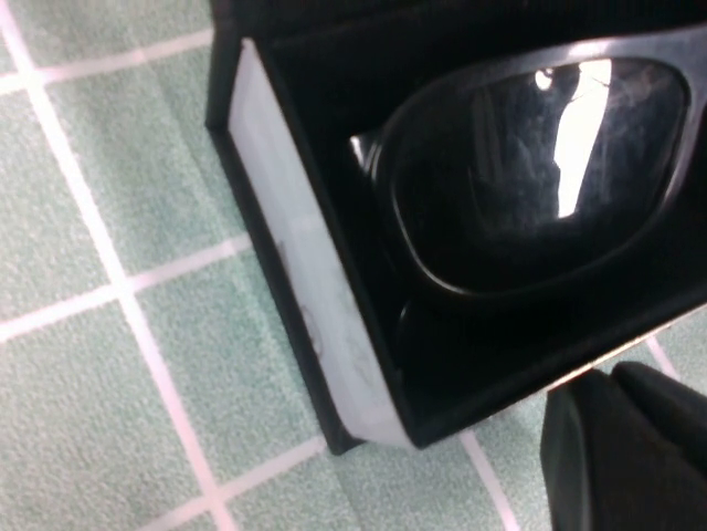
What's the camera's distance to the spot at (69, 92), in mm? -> The depth is 136 mm.
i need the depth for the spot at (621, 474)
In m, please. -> 0.074 m or so.
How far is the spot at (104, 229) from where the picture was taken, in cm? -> Approximately 13.2 cm.
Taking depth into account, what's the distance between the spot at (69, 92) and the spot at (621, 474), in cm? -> approx 12.1 cm
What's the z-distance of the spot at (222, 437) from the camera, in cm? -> Its depth is about 12.9 cm.
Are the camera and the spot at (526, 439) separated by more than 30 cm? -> no
